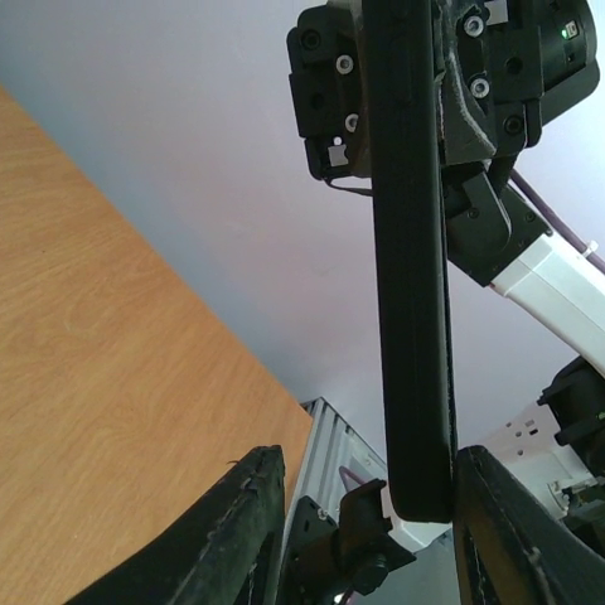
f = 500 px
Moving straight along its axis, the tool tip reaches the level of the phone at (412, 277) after 0.6 inches.
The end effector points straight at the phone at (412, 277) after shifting 0.3 inches to the right and 1.4 inches up.
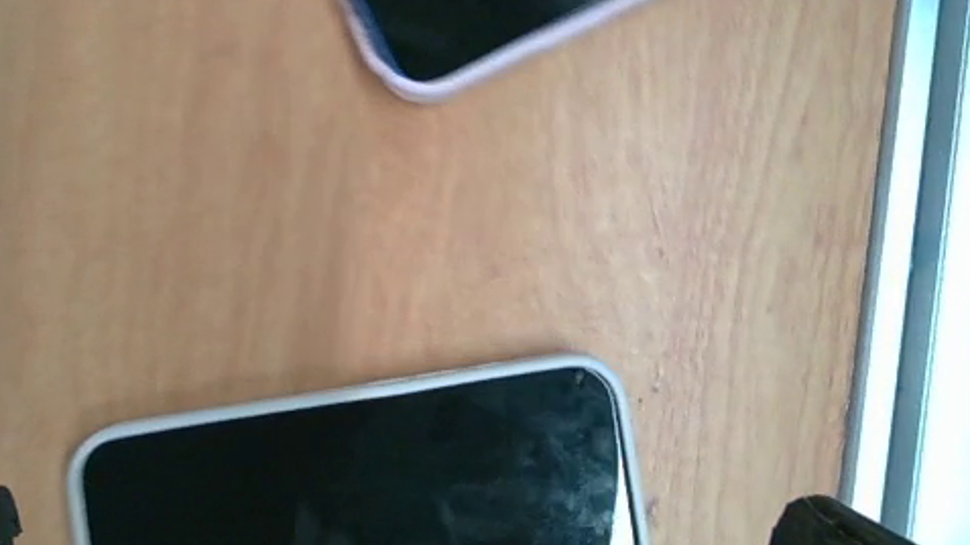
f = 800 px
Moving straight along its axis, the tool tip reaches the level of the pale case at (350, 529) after 3.6 inches.
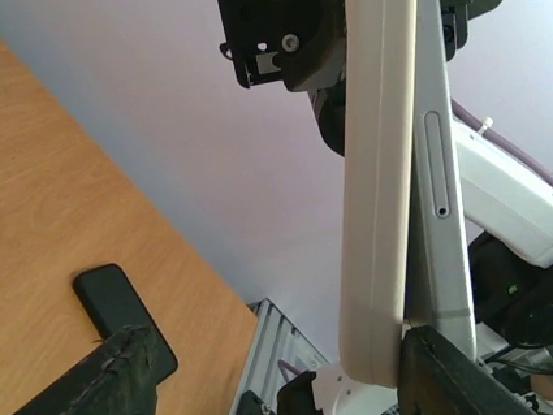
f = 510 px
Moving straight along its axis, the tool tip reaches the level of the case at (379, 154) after 0.5 inches.
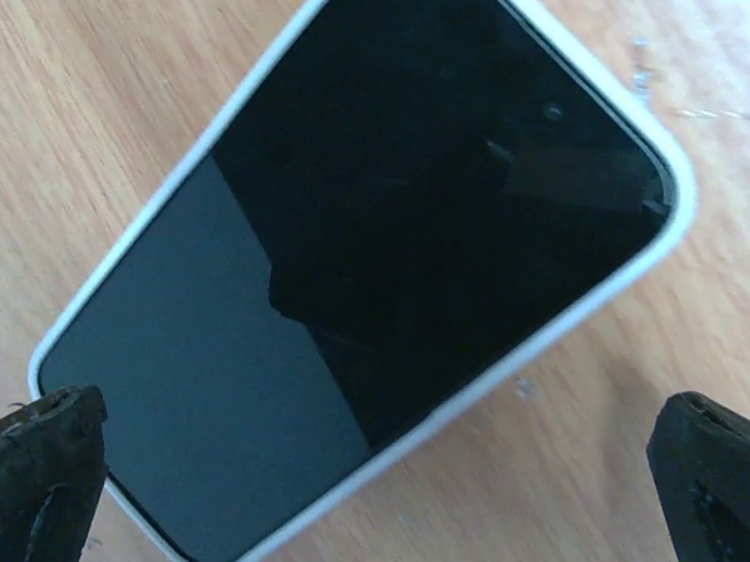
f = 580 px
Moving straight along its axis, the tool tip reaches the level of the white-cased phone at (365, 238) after 1.4 inches.
